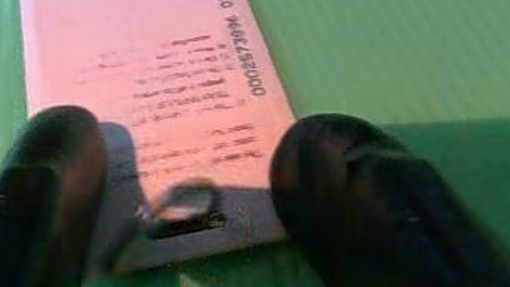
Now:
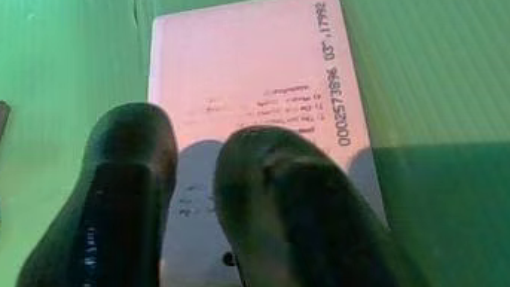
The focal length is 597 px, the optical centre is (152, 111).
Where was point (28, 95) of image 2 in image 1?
out of view
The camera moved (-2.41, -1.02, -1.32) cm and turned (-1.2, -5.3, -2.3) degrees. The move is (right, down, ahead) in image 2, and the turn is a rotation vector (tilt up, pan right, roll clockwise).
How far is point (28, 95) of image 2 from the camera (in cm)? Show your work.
Match in image 1: out of view, so can't triangulate
Estimated depth ≈ 16.7 cm
